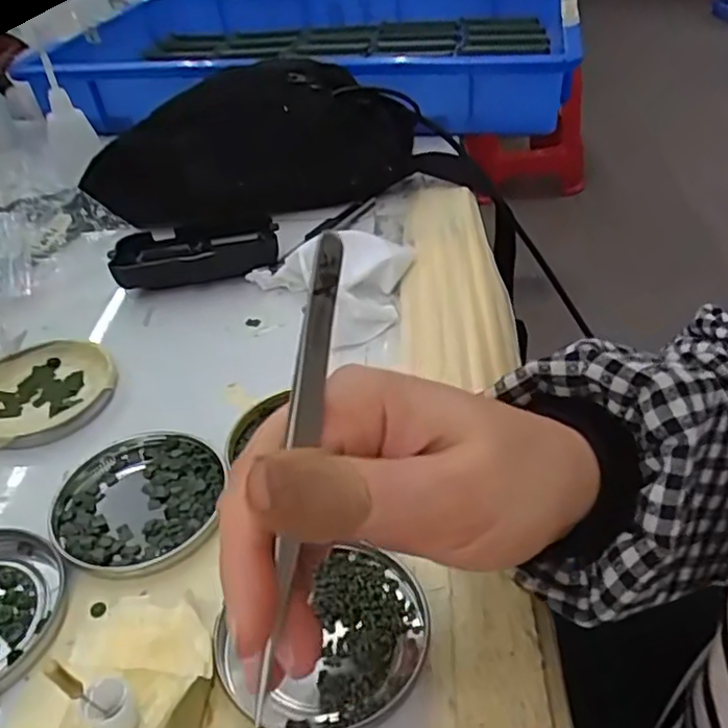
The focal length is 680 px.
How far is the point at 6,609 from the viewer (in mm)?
279

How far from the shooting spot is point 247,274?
0.461 m

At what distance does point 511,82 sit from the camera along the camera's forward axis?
585 millimetres

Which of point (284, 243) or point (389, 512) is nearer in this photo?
point (389, 512)

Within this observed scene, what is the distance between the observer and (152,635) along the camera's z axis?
0.232 metres

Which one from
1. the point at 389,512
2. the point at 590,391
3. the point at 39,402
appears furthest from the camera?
the point at 39,402

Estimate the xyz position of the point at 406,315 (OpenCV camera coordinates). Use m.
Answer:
(0.026, -0.030, 0.421)

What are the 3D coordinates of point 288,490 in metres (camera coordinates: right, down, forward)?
(-0.017, 0.029, 0.157)

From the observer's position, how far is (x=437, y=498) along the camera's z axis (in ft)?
0.582

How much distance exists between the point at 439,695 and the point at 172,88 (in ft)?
1.932

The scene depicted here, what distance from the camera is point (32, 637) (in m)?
0.269

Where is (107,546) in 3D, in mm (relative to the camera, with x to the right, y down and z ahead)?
(-113, 80, 302)

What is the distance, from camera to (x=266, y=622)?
16.3 cm

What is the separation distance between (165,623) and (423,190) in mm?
417

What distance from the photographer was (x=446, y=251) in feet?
1.512

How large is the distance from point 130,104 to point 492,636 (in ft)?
2.013

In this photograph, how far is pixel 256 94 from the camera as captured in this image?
50.2 centimetres

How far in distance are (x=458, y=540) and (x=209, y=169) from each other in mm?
411

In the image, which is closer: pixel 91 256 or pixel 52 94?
pixel 91 256

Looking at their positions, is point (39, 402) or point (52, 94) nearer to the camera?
point (39, 402)

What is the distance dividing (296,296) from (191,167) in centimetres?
14.3

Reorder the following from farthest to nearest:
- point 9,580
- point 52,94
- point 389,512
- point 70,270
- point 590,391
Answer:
1. point 52,94
2. point 70,270
3. point 9,580
4. point 590,391
5. point 389,512

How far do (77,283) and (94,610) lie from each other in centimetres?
26.8
